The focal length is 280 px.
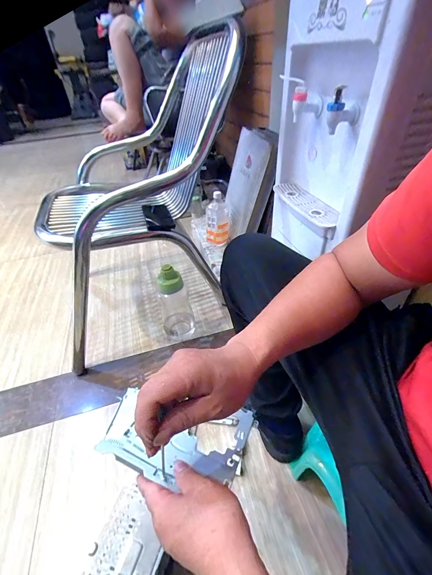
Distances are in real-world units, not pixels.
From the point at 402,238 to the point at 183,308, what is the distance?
0.82m

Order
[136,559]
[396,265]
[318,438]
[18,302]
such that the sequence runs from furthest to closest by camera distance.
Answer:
[18,302] → [318,438] → [136,559] → [396,265]

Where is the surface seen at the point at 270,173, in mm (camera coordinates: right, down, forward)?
(200, -421, 1015)

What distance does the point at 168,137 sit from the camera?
145.6cm

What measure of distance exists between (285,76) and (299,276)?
444 millimetres

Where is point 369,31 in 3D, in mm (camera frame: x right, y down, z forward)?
(201, -336, 361)

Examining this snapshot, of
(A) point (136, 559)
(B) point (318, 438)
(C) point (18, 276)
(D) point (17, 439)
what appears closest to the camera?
(A) point (136, 559)

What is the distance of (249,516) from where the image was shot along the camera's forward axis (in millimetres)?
569

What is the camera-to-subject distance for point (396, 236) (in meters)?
0.27

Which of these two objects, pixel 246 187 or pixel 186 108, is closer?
pixel 186 108

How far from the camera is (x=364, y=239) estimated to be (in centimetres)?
35.2

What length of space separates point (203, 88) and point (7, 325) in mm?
1098

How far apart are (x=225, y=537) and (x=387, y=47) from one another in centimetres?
55.8

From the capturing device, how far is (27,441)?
2.366 feet

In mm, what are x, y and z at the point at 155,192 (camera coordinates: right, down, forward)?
(-140, -221, 638)

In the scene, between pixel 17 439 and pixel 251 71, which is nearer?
pixel 17 439

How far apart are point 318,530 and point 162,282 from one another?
65.5cm

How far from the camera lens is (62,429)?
0.73m

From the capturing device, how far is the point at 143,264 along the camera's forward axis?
4.156 feet

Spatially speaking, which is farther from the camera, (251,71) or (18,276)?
(251,71)

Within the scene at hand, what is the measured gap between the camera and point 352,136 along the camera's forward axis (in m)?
0.48

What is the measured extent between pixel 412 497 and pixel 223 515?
19.8 cm

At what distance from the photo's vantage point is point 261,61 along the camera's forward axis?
1492 millimetres
